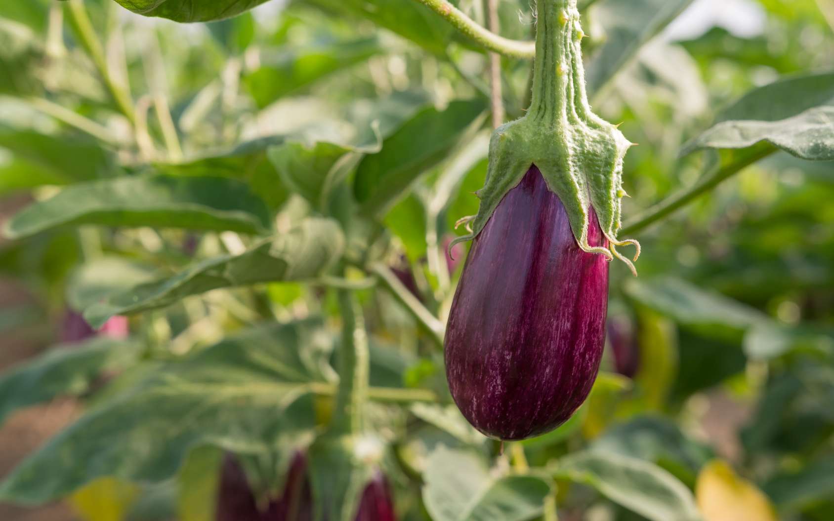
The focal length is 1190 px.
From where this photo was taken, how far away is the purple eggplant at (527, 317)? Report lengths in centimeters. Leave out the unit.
49.7
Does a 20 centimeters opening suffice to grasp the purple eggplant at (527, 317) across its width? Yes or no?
yes
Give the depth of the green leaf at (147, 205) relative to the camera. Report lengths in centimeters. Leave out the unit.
66.2
